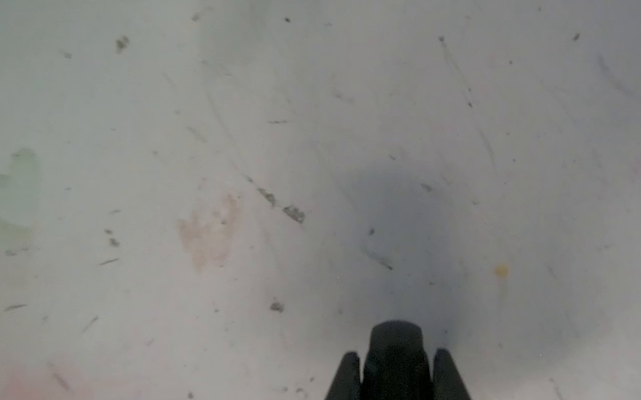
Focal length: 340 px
- How far from the camera would you say pixel (484,247) is in centimeters? Reply in plain English.
- Its depth is about 10.4 centimeters.
- How far from the camera would you say pixel (367,149) is in centimeters? Reply in plain English.
- Its depth is about 12.1 centimeters.
- How far from the camera would you say pixel (154,305) is in centimeters? Reply in plain English.
- Its depth is about 15.4 centimeters.
- How far from the camera would you say pixel (452,229) is in centimeters? Reply in plain English.
- Its depth is about 10.9 centimeters.
- How far from the camera would you say pixel (93,378) is in centimeters? Reply in plain English.
- Its depth is about 16.5 centimeters.
